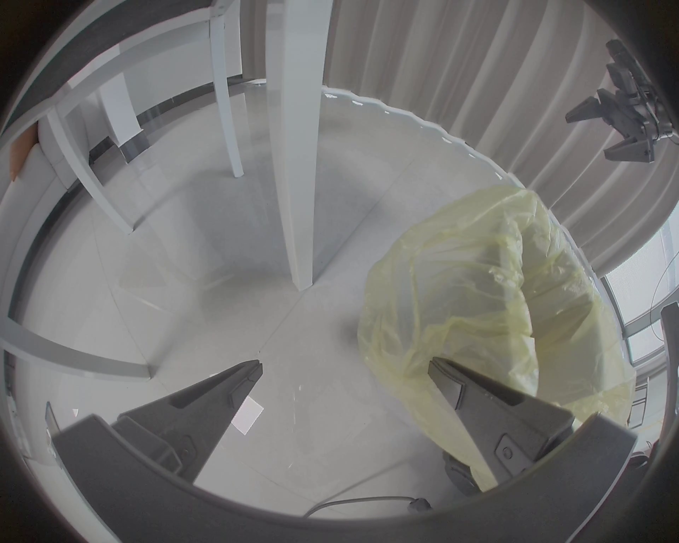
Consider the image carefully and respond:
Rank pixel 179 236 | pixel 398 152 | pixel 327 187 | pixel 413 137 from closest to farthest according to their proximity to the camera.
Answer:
pixel 179 236 < pixel 327 187 < pixel 398 152 < pixel 413 137

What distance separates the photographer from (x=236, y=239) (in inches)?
13.01

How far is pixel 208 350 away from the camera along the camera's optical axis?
0.24 meters

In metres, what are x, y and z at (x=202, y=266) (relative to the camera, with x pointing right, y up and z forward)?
(-0.258, 0.012, 0.294)

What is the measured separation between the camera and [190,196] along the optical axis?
36.5 cm

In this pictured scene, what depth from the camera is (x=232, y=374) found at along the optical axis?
7.1 cm

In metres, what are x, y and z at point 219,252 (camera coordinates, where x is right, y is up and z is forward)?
(-0.231, 0.038, 0.312)

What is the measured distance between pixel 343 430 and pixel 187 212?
537 millimetres

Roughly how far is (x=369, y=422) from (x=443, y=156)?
3.165ft

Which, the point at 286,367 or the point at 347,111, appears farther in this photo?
the point at 347,111

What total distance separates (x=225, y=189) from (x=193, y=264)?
216 millimetres

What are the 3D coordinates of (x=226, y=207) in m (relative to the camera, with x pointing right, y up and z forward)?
(-0.259, 0.149, 0.363)

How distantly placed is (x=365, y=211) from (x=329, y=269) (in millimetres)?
179

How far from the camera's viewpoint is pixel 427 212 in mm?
455

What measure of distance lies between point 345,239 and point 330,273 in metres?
0.08

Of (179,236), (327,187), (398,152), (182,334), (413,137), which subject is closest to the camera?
(182,334)

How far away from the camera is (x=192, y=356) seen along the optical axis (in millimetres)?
226

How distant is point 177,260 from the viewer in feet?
0.95

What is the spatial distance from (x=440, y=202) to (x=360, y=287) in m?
0.40

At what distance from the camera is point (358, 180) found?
468mm

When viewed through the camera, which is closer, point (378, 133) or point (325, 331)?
point (325, 331)

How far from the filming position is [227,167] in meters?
0.43

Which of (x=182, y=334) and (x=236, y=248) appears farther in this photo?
(x=236, y=248)
